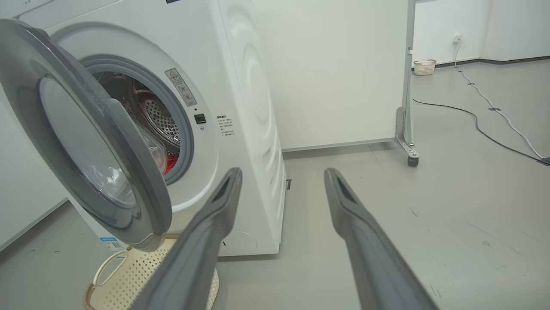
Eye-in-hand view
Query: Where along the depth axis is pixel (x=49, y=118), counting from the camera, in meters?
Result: 0.444 meters
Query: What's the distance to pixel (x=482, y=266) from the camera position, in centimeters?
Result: 46.8 centimeters
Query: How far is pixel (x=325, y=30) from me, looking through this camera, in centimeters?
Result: 78.2 centimeters
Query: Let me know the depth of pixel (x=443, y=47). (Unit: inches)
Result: 73.9 inches
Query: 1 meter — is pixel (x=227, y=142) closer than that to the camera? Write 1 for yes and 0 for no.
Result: 1
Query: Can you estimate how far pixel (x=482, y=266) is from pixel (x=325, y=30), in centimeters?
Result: 86.9 centimeters
